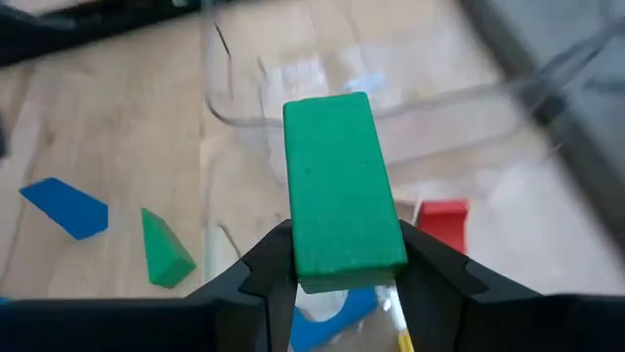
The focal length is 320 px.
width of the green block at [348, 241]?
1. 1.4 cm
2. 0.7 cm
3. 2.7 cm
4. 0.4 cm
3
how big is the green block at [348, 241] lengthwise
1. 5.9 cm
2. 1.2 cm
3. 3.5 cm
4. 2.0 cm
1
In terms of distance to the camera, which is greater: the red block at [441, 218] or the green block at [348, 241]?
1. the red block
2. the green block
1
